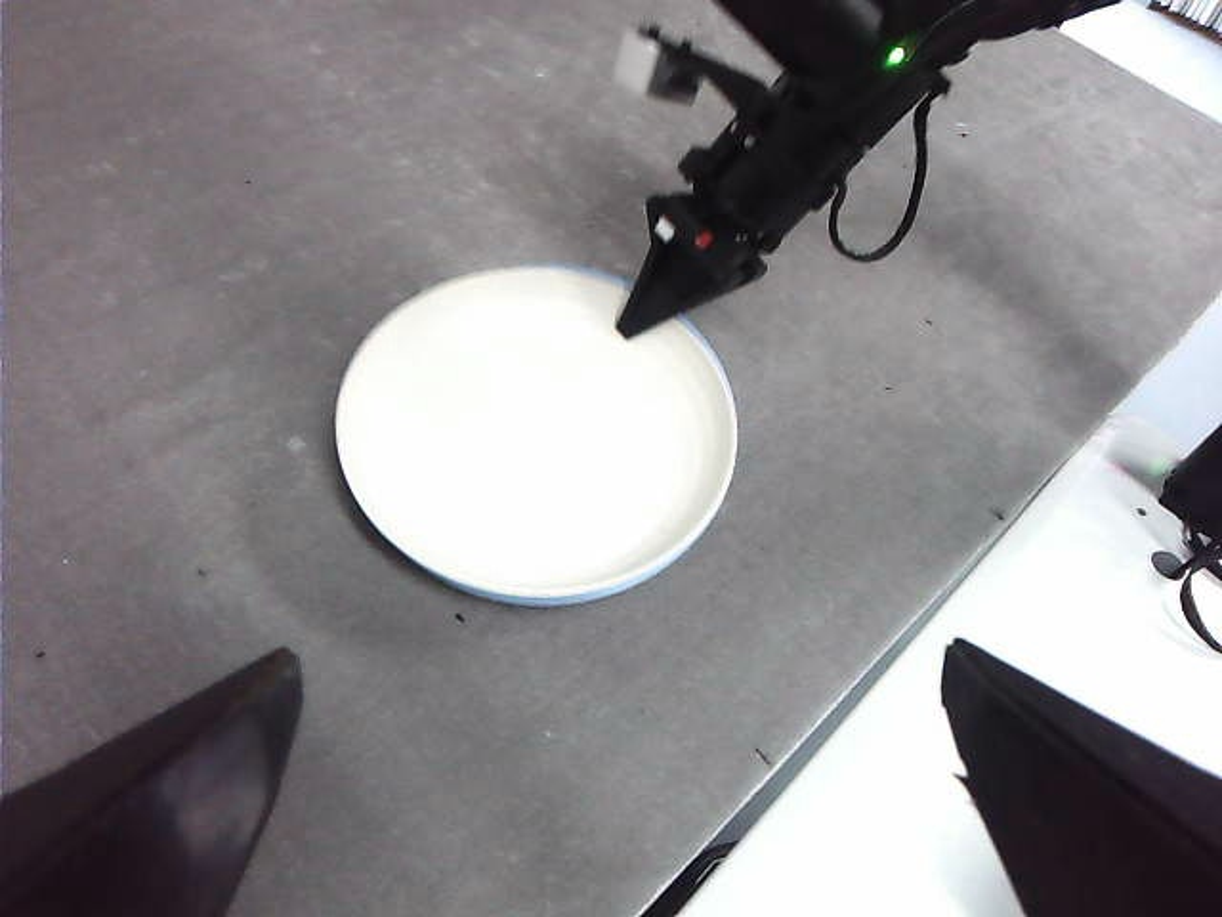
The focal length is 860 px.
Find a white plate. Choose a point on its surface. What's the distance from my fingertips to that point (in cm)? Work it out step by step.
Where the fingertips would meet: at (632, 667), depth ≈ 12.3 cm
White plate: at (541, 457), depth ≈ 48.1 cm
Forward = object depth − fingertip depth = 48.1 − 12.3 = 35.8 cm
Right of the fingertips ≈ -4.8 cm
Down from the fingertips ≈ -3.1 cm
Straight-line distance = √(forward² + right² + down²) = √(35.8² + (-4.8)² + (-3.1)²) = 36.3 cm
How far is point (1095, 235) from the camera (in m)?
0.708
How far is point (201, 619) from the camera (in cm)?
40.2
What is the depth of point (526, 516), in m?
0.456
